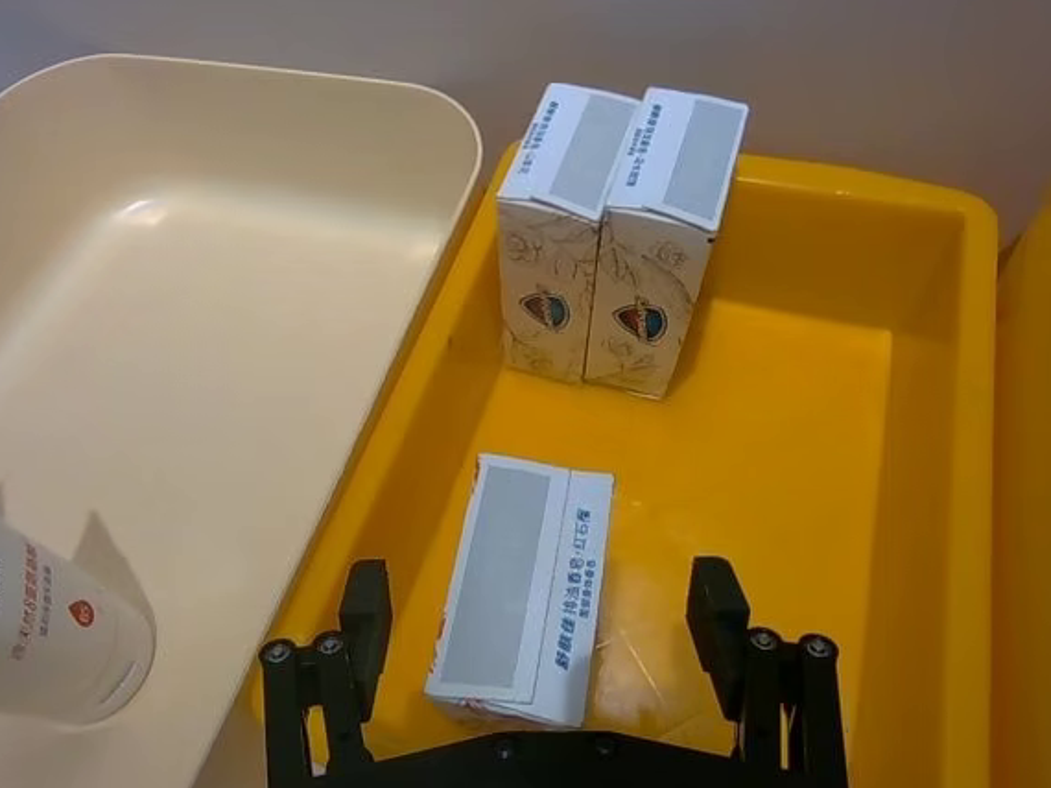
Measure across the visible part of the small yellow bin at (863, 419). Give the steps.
True size ~ 17.9 cm
Opposite edges: (379, 402), (990, 551)
Size in pixels = sqrt((990 - 379)**2 + (551 - 402)**2) = 629 px
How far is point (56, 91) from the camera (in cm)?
35.0
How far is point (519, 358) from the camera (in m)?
0.306
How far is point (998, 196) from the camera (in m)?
0.266
